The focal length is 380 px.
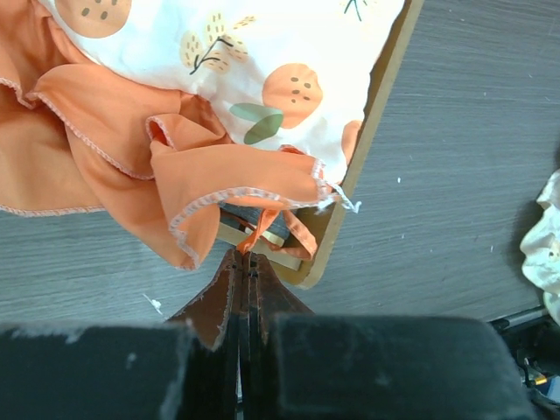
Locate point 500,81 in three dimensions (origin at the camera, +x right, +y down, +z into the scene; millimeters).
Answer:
(274, -161, 489)

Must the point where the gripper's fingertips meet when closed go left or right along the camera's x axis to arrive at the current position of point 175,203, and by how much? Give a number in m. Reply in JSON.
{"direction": "left", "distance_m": 0.028}

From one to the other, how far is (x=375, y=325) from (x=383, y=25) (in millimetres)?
207

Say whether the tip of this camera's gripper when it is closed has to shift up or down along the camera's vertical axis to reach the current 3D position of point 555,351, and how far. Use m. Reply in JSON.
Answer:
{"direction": "down", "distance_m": 0.167}

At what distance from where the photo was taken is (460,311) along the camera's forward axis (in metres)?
0.48

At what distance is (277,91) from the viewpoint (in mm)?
173

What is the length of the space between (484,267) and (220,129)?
0.44m

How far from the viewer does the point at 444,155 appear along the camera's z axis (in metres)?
0.45

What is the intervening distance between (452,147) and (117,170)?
0.40 m

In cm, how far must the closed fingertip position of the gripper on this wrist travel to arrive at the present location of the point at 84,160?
9.0

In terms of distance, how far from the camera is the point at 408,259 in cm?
43.3

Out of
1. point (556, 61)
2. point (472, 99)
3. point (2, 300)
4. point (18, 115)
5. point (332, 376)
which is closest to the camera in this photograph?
point (332, 376)

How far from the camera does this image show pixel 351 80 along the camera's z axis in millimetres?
184

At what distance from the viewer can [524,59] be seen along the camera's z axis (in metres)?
0.51

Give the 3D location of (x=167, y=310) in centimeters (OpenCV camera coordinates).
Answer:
(-9.3, 8.2, 30.4)

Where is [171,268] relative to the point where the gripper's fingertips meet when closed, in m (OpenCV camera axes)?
(-0.076, 0.029, 0.154)

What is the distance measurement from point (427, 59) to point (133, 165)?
372mm

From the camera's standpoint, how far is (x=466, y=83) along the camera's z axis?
46.0 cm

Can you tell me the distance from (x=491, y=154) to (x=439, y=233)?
130mm

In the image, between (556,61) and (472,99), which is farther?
(556,61)

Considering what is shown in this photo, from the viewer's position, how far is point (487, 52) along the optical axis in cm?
47.4

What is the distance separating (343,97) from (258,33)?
51 millimetres

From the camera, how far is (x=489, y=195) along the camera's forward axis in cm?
49.5

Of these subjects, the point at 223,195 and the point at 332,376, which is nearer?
the point at 332,376

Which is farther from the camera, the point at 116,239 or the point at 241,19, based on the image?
the point at 116,239

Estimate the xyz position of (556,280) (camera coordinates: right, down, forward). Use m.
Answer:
(0.369, 0.095, 0.529)

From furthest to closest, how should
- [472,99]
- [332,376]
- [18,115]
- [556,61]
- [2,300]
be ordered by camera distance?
[556,61] → [472,99] → [2,300] → [18,115] → [332,376]
